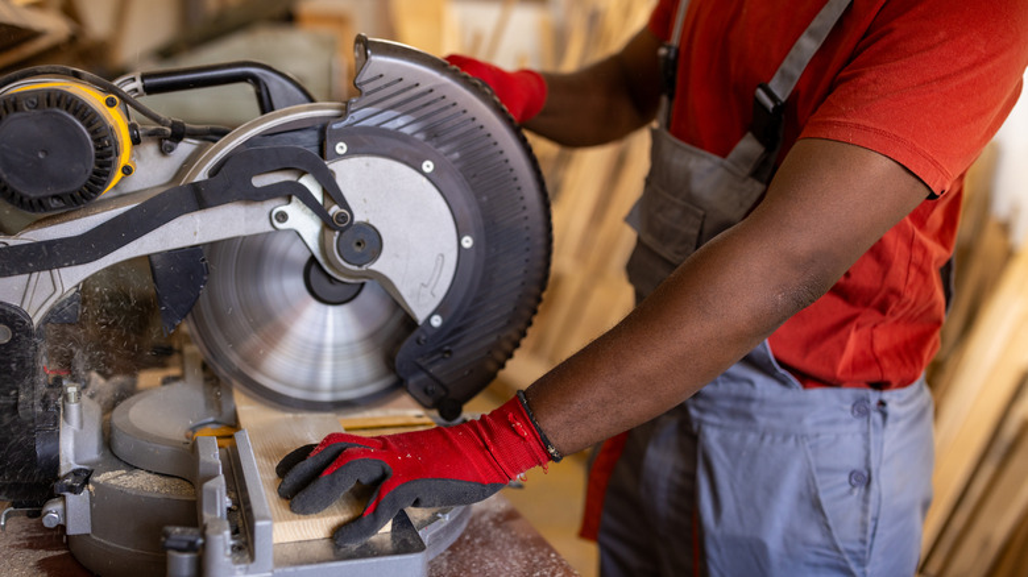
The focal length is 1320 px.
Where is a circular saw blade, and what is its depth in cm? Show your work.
Location: (293, 328)
Endpoints: (208, 283), (398, 381)
Size in pixels = √((398 − 208)² + (381 − 283)²) = 214 px
Physical size ≈ 18.5 cm
Depth = focal length × physical size ÷ size in pixels = 1320 × 18.5 ÷ 214 = 114.1 cm
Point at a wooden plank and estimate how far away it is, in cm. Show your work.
Location: (277, 447)
Endpoints: (237, 390), (326, 538)
Size in pixels = √((326 − 237)² + (538 − 390)²) = 173 px
Physical size ≈ 14.2 cm
Depth = focal length × physical size ÷ size in pixels = 1320 × 14.2 ÷ 173 = 108.3 cm
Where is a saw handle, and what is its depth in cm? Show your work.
Location: (232, 74)
Endpoints: (140, 74), (313, 96)
Size in pixels = √((313 − 140)² + (96 − 74)²) = 174 px
Physical size ≈ 15.2 cm
Depth = focal length × physical size ÷ size in pixels = 1320 × 15.2 ÷ 174 = 115.3 cm
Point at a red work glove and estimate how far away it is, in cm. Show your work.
Location: (413, 467)
Endpoints: (278, 493), (542, 443)
Size in pixels = √((542 − 278)² + (493 − 443)²) = 269 px
Physical size ≈ 20.7 cm
Depth = focal length × physical size ÷ size in pixels = 1320 × 20.7 ÷ 269 = 101.6 cm
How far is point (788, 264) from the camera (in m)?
0.992
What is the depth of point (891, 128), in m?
0.988
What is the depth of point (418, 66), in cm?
110.8
